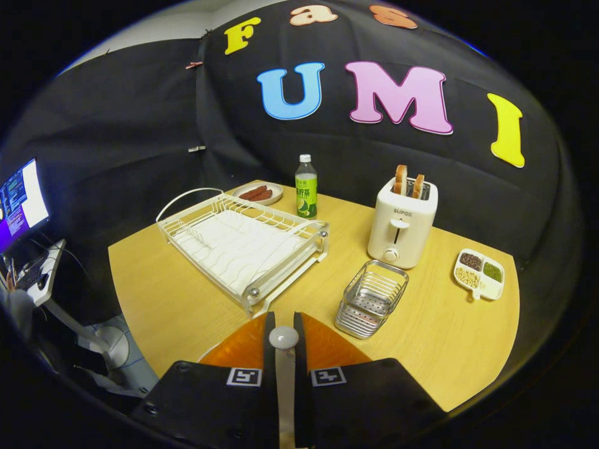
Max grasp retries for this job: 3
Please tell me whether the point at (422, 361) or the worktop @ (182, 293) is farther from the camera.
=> the worktop @ (182, 293)
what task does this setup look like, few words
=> probably preparing food or making toast
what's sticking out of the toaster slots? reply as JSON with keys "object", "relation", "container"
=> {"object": "bread slices", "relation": "in", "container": "toaster"}
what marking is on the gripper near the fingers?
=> There are black-and-white square fiducial-style tags, one on each side.
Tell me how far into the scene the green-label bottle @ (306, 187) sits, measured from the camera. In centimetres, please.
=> 53 centimetres
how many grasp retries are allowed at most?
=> 3 retries
